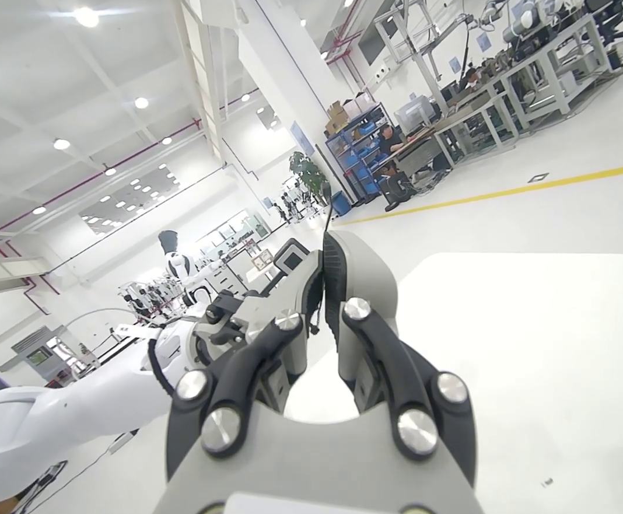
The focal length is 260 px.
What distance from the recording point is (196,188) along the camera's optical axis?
6.882 metres

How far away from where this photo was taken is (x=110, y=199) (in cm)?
665.0

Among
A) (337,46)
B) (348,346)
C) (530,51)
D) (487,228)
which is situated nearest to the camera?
(348,346)

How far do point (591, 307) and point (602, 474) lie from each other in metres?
0.229

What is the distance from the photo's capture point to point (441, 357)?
46.7cm

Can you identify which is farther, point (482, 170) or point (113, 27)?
point (113, 27)

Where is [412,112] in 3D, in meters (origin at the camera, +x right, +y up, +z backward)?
(1.550, 2.209, -3.780)

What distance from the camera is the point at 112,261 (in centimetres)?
662.2

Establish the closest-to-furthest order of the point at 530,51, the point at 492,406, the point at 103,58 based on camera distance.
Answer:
the point at 492,406 < the point at 530,51 < the point at 103,58

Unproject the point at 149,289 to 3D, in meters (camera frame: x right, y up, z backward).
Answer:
(-3.680, -0.727, -6.128)

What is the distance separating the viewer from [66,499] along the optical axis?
2642mm

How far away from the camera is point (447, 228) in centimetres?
239.1

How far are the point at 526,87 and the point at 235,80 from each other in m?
5.590

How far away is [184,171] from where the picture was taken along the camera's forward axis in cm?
691.6

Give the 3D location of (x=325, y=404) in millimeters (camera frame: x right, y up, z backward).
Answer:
(32, -304, -550)

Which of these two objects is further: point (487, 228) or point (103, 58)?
point (103, 58)

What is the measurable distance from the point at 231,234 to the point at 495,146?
5812 millimetres

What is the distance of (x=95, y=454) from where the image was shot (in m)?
3.113

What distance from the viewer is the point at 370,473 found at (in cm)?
5.6

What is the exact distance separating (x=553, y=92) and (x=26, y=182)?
8.798m

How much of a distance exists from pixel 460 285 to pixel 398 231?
2.586m

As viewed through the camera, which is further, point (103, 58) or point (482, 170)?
point (103, 58)

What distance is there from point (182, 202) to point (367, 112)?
5.138 m
